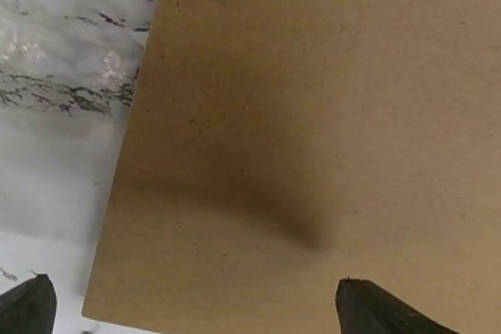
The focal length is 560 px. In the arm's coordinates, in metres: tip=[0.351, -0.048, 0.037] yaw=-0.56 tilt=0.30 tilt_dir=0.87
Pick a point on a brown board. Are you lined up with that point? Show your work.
Brown board: pixel (410, 79)
Spot straight below the gripper: (199, 248)
Offset right in the image ≈ 0.053 m
Offset up in the image ≈ 0.051 m
Image right, in the arm's axes = (cos(yaw), sin(yaw)) = (cos(-0.56), sin(-0.56)) = (0.847, -0.531)
Image up, in the arm's axes = (-sin(yaw), cos(yaw)) = (0.531, 0.847)
Move = offset right × image right + offset up × image up = 0.053 × (0.847, -0.531) + 0.051 × (0.531, 0.847) = (0.072, 0.015) m
Target = tip + move = (0.351, -0.048) + (0.072, 0.015) = (0.423, -0.033) m
Length of the move = √(0.072² + 0.015²) = 0.074 m
Lined up (within 0.02 m)? 0.074 ≥ 0.02, so no
